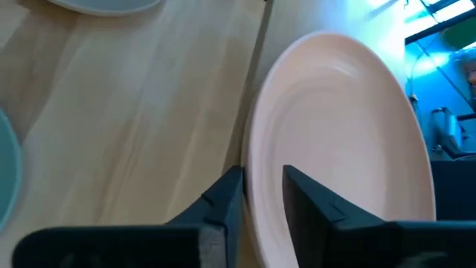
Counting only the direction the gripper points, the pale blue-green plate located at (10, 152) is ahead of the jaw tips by 2.7 in.
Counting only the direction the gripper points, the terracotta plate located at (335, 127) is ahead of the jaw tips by 3.1 in.
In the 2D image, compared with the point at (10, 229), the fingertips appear higher.
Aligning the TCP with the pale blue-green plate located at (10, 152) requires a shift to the left.
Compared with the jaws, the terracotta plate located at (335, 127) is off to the right.
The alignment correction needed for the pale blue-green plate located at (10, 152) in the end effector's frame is 7.3 in to the left and 0.8 in down.
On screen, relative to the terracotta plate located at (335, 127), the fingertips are lower.
